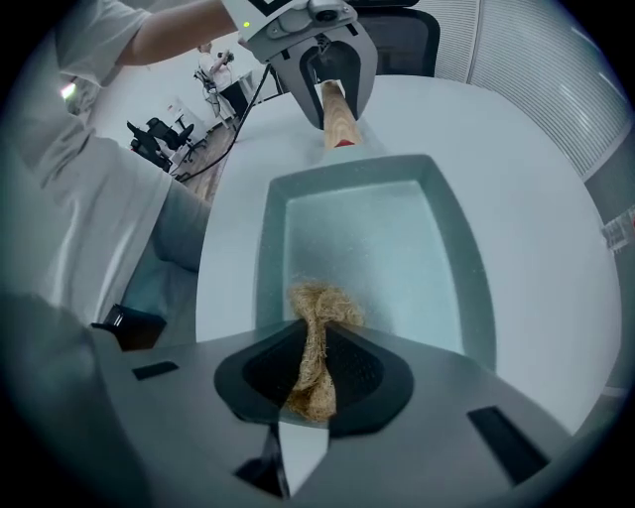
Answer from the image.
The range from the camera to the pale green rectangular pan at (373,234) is 0.13 m.
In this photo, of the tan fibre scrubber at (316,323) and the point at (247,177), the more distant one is the point at (247,177).
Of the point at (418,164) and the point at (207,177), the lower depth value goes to the point at (418,164).
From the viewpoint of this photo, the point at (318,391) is 0.08 m away.
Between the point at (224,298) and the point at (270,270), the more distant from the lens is the point at (224,298).
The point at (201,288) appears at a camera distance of 0.15 m.
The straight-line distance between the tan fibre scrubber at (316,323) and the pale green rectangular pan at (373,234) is 0.09 m.
